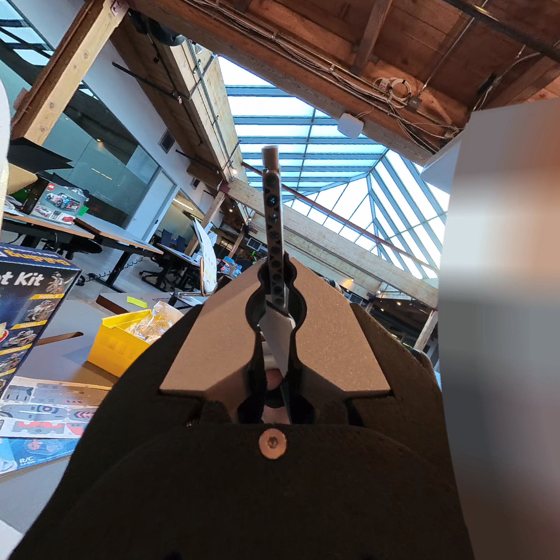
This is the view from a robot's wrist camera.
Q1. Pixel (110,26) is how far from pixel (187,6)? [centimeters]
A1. 84.9 cm.

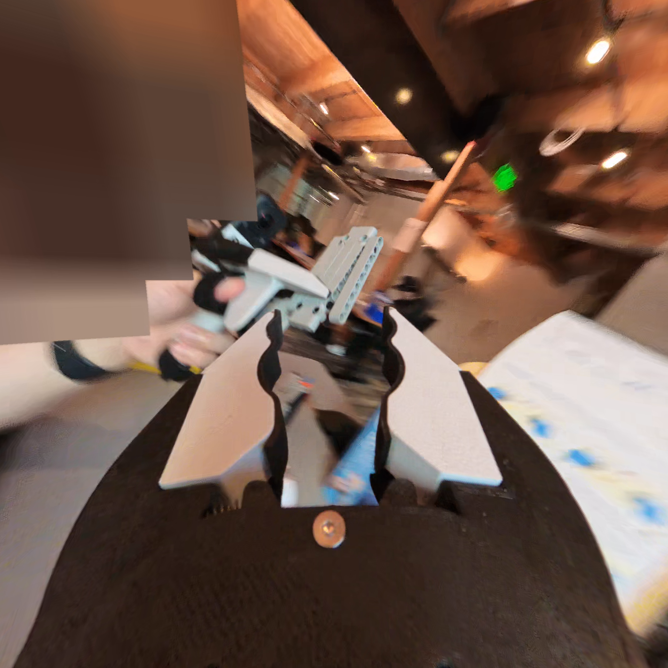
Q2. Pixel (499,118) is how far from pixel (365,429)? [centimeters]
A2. 424.0 cm.

